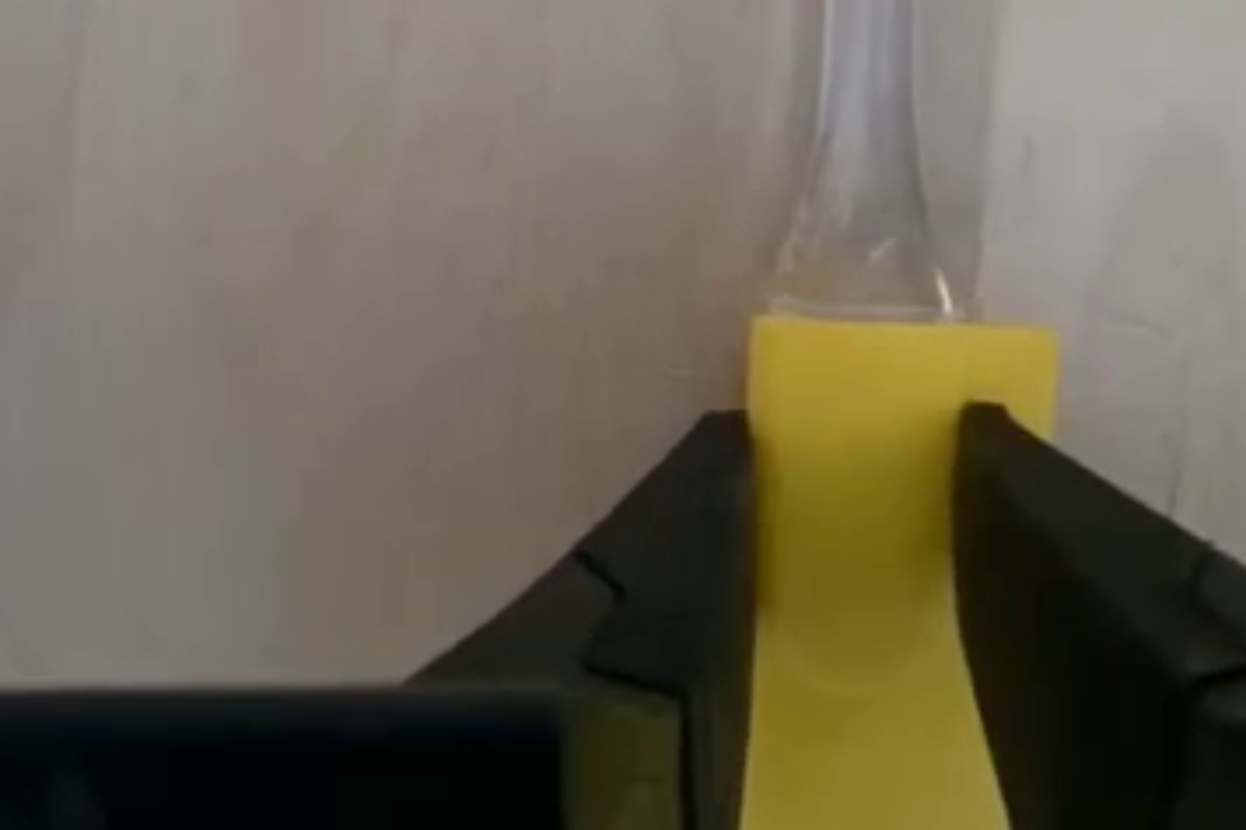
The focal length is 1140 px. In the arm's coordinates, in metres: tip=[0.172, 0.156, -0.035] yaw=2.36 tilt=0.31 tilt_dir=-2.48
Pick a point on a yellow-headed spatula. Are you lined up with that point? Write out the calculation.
Yellow-headed spatula: pixel (859, 383)
Where the gripper would land: (843, 453)
Error right in the picture ≈ -0.001 m
Error up in the picture ≈ 0.010 m
Picture right, in the arm's axes = (cos(yaw), sin(yaw)) = (cos(2.36), sin(2.36)) = (-0.710, 0.704)
Picture up, in the arm's axes = (-sin(yaw), cos(yaw)) = (-0.704, -0.710)
Move = error right × picture right + error up × picture up = -0.001 × (-0.710, 0.704) + 0.010 × (-0.704, -0.710) = (-0.006, -0.008) m
Goal = tip + move = (0.172, 0.156) + (-0.006, -0.008) = (0.166, 0.148) m
Length of the move = √((-0.006)² + (-0.008)²) = 0.010 m
Lined up (within 0.02 m)? 0.010 < 0.02, so yes
